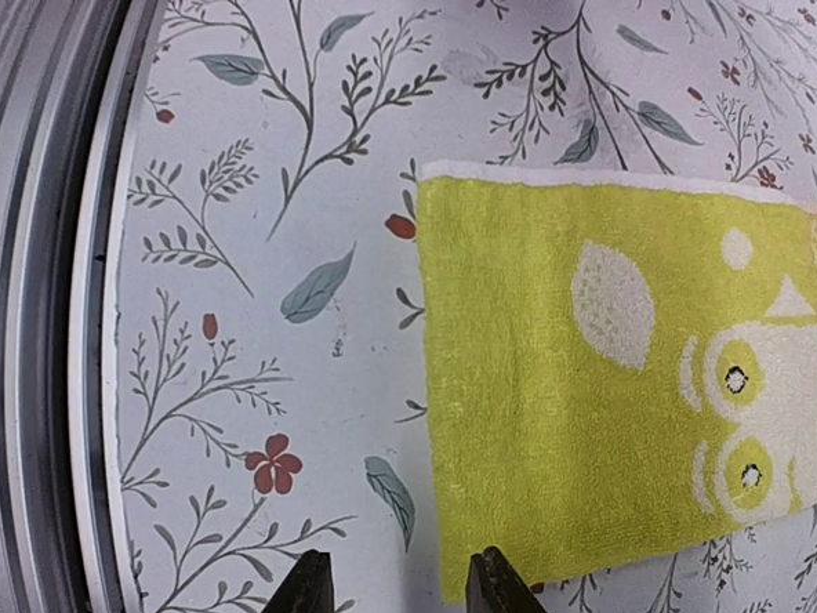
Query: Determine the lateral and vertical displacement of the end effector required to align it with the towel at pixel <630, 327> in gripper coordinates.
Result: right 2.8 in, up 1.2 in
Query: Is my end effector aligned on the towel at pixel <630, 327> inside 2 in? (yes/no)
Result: no
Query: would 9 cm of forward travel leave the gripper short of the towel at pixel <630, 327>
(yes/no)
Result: no
